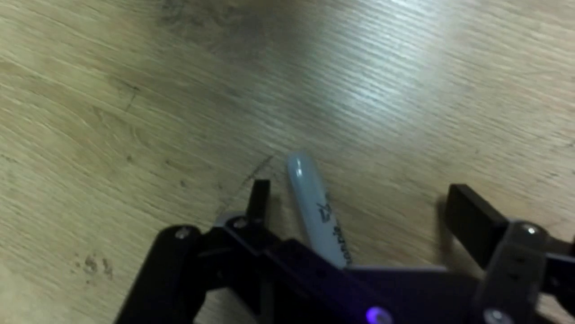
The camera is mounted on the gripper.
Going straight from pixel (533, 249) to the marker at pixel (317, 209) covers 82 mm.
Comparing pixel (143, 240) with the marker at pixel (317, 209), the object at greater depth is pixel (143, 240).
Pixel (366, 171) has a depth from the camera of 171 mm.
